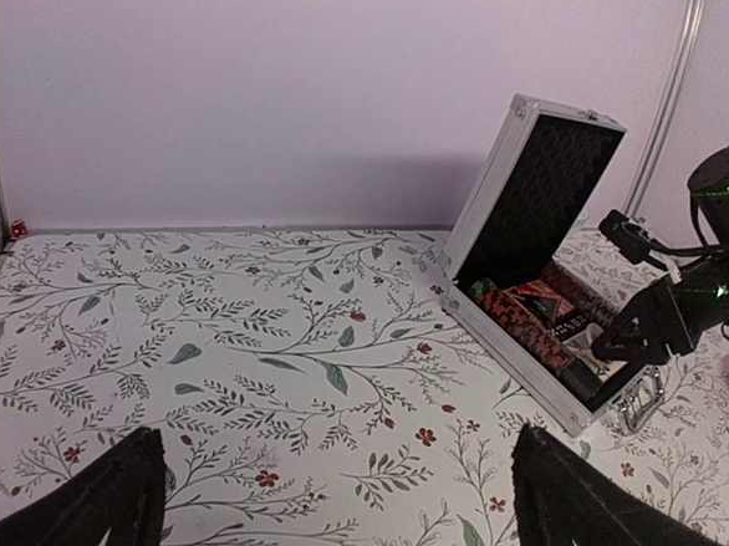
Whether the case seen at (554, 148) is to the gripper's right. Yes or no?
yes

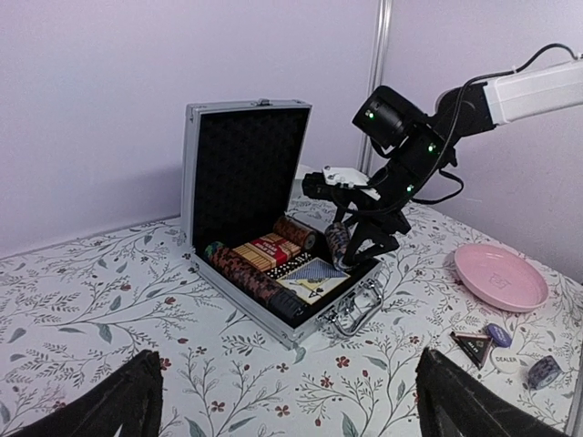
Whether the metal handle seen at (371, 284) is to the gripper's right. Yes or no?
yes

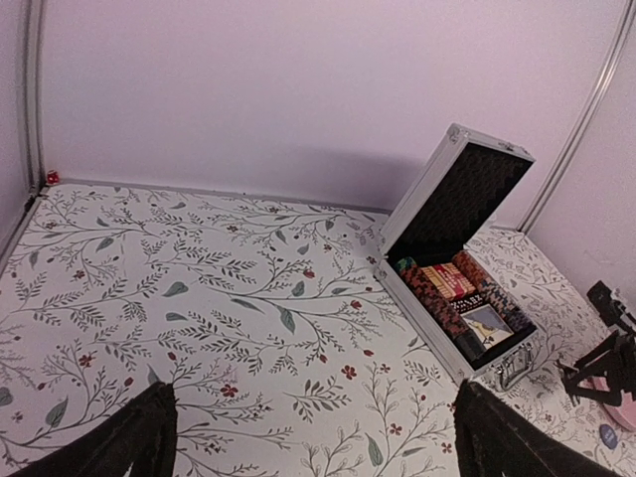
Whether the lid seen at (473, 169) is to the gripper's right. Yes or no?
yes

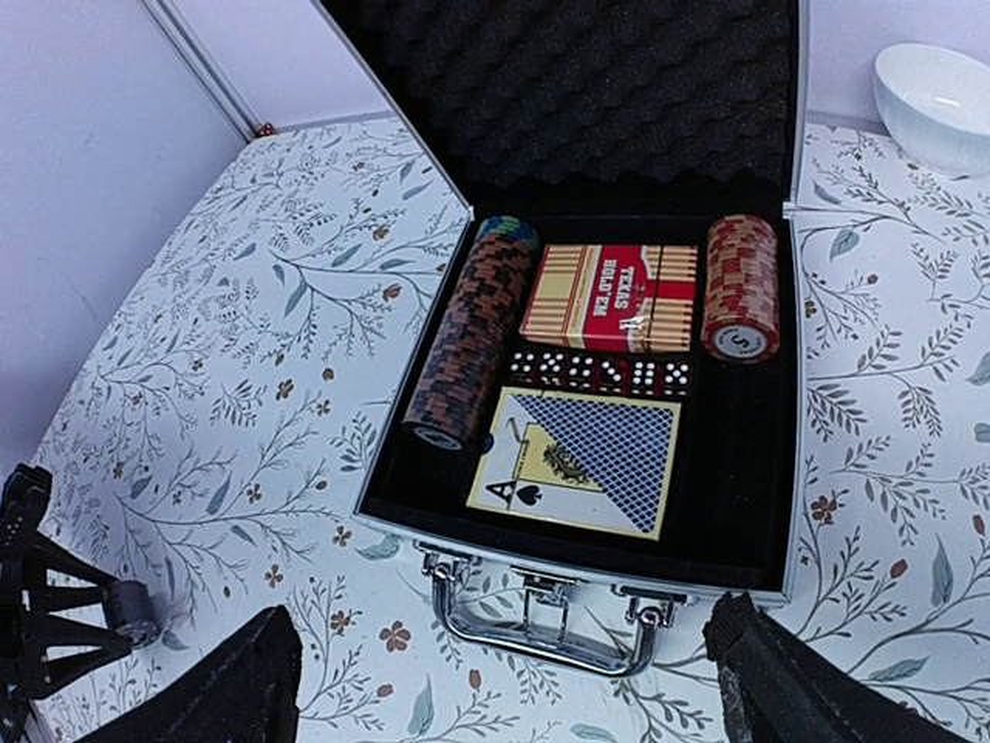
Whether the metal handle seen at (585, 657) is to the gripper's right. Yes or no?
yes

